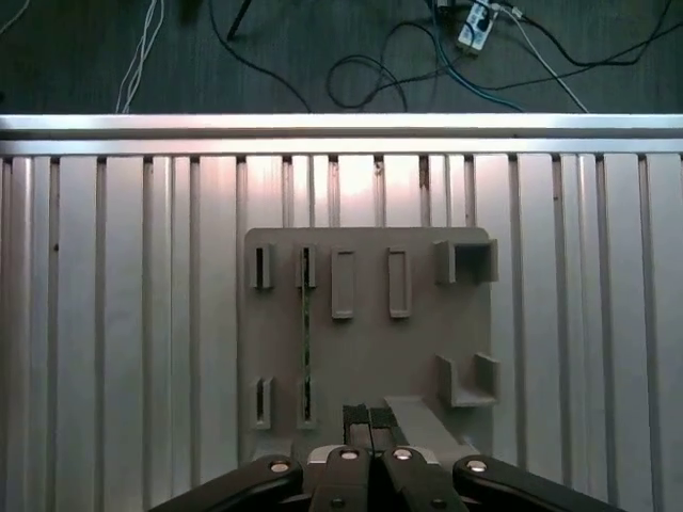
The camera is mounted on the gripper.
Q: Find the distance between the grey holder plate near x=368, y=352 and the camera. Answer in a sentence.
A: The grey holder plate near x=368, y=352 is at a depth of 35.3 centimeters.
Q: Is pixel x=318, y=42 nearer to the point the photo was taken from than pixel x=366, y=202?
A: No
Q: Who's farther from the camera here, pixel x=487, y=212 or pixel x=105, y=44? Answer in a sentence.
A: Checking pixel x=487, y=212 against pixel x=105, y=44, the farther from the camera turns out to be pixel x=105, y=44.
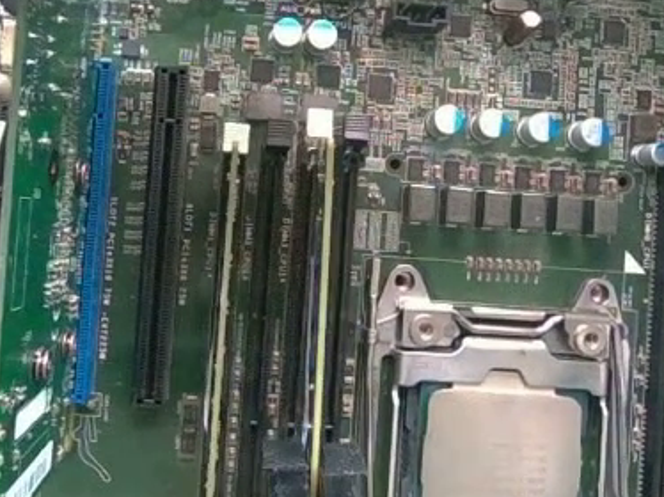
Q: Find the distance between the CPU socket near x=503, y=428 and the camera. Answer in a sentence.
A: The CPU socket near x=503, y=428 is at a depth of 19.9 centimeters.
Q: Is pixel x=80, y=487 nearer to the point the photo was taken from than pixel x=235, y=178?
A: No
